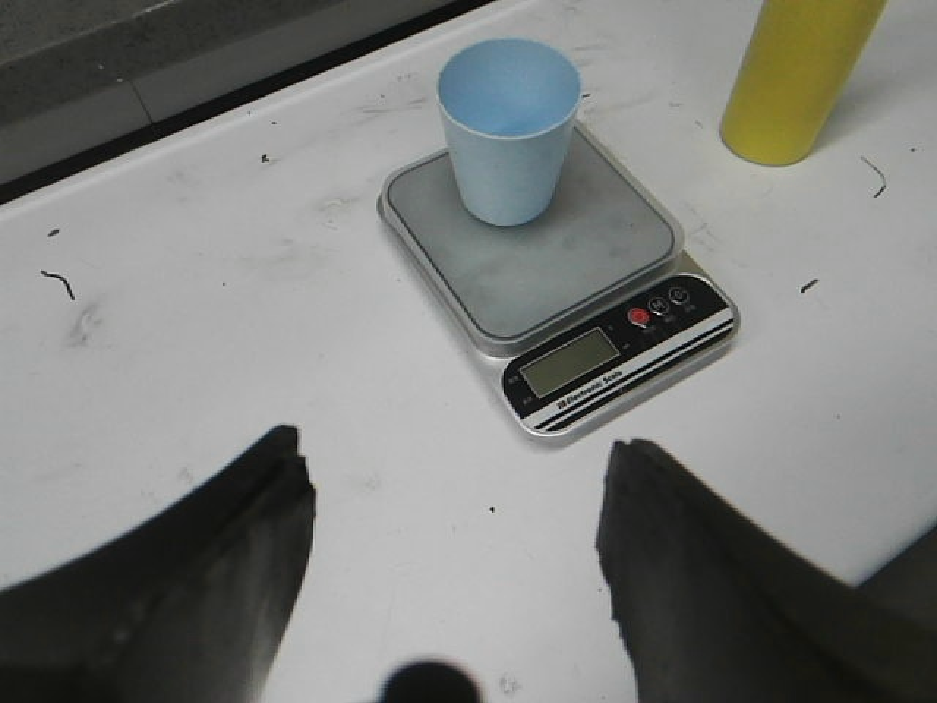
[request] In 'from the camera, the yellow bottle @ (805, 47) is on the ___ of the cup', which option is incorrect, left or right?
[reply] left
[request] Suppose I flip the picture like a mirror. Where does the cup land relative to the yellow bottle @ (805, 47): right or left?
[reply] right
